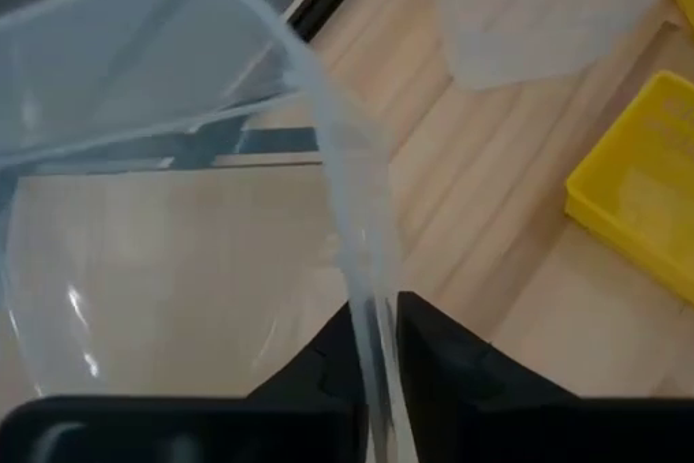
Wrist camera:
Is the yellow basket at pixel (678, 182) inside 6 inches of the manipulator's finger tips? Nope.
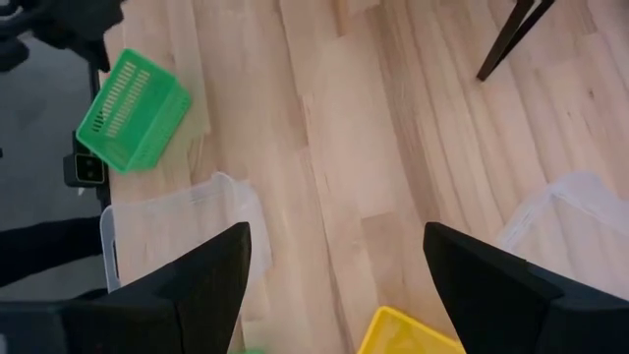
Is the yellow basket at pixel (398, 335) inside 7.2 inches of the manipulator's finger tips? Nope.
